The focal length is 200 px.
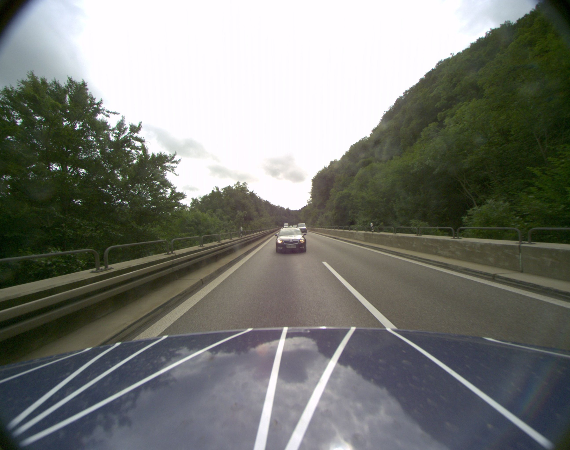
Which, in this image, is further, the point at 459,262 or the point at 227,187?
the point at 227,187

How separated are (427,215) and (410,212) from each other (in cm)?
134

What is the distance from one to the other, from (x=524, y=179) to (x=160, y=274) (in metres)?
19.0

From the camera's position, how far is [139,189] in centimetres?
1236

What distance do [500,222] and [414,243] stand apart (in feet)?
16.2

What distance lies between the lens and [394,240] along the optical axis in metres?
10.9

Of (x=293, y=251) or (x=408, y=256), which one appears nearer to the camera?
(x=408, y=256)

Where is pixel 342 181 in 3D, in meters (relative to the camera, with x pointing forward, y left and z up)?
(67.62, -18.89, 15.32)

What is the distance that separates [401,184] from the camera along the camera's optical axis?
76.9ft

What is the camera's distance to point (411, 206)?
18.3m

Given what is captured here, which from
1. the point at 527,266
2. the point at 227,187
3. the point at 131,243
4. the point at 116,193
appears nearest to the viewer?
the point at 527,266

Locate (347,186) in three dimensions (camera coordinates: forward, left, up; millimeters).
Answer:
(66780, -20510, 13587)

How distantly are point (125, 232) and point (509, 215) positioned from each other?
2223 centimetres

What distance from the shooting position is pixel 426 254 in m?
8.42

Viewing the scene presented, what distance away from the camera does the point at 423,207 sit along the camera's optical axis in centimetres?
1776

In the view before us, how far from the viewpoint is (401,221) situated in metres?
18.8

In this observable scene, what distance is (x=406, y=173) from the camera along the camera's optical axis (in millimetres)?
22449

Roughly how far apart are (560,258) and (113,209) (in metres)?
14.5

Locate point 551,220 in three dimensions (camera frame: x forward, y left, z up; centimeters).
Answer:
(742, -985, 23)

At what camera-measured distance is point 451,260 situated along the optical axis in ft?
23.3

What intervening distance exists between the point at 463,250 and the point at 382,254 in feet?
13.8

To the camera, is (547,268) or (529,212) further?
(529,212)

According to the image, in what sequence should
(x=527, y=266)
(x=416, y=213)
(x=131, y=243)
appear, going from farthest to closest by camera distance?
(x=416, y=213)
(x=131, y=243)
(x=527, y=266)
